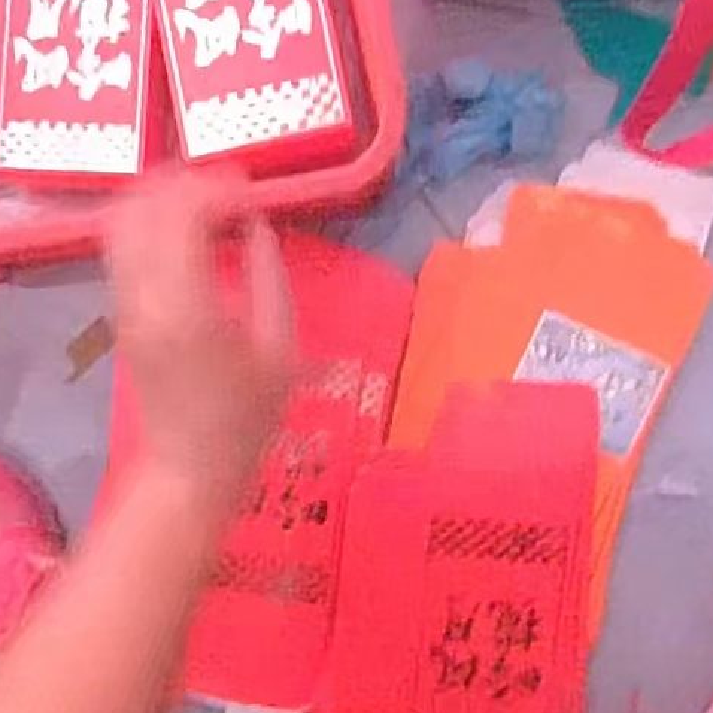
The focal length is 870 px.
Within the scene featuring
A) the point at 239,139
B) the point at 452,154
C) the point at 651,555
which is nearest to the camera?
the point at 239,139

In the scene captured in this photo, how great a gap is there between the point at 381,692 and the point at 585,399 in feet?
0.74

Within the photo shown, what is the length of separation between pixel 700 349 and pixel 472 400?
15.5cm

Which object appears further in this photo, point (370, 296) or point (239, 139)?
point (370, 296)

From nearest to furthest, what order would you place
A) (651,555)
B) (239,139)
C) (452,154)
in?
(239,139) → (452,154) → (651,555)

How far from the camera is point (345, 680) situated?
1.854ft

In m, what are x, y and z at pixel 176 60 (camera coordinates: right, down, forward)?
(-0.096, -0.159, 0.456)

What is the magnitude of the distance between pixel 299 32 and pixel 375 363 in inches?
8.23

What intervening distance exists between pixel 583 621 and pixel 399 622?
0.12 meters

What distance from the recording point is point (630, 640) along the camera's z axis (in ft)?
1.95

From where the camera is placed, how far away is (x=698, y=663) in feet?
1.97

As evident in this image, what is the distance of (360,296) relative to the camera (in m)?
0.55

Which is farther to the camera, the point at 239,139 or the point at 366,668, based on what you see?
the point at 366,668

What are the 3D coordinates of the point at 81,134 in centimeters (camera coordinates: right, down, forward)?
(-16.3, -13.1, 50.3)

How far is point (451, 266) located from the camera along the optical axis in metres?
0.55

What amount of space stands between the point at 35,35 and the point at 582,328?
1.241ft

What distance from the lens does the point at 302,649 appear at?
1.846ft

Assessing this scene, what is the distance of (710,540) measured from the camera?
58.9 centimetres

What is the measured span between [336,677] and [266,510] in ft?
0.38

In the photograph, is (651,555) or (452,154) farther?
(651,555)

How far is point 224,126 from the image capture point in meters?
0.45

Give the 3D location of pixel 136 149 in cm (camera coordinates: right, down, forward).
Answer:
(-13.1, -12.3, 50.7)

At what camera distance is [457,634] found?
56.2 cm
